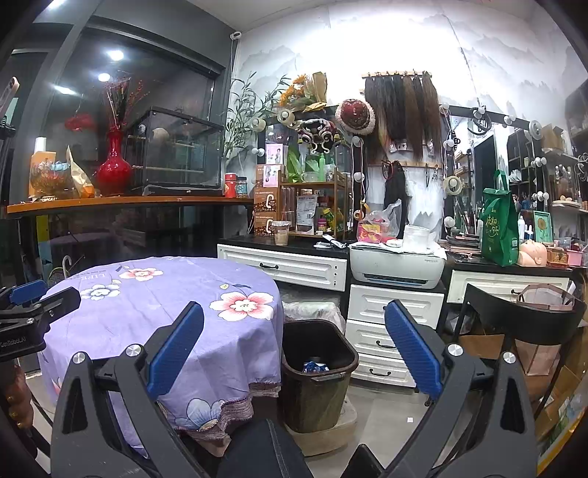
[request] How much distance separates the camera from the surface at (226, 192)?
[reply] 144.2 centimetres
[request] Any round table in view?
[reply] yep
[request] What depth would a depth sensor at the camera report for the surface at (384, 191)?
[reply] 123.9 centimetres
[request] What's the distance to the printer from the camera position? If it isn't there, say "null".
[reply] 84.1 centimetres
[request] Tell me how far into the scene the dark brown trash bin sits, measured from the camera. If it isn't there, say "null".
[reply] 70.6 centimetres
